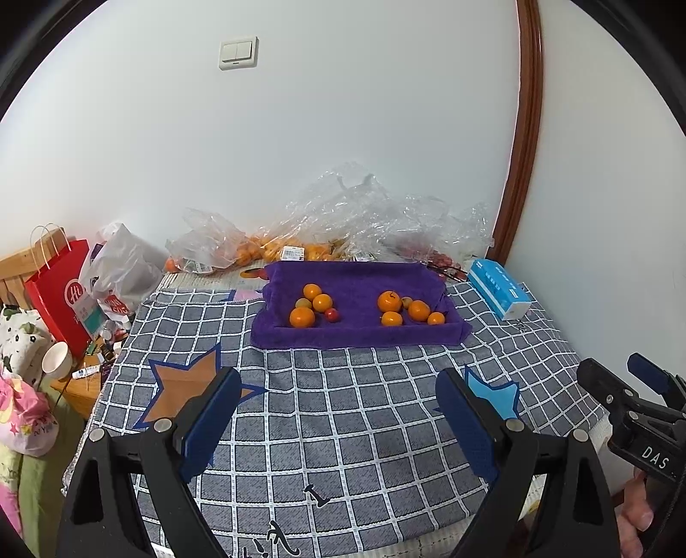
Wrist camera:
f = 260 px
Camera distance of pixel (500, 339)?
43.5 cm

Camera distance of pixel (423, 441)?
28.6 cm

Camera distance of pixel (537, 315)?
52.5 cm

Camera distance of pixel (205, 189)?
55.6 cm

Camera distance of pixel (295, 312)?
42.8 cm

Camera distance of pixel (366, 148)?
56.4 cm

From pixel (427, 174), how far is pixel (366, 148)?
18.1 cm

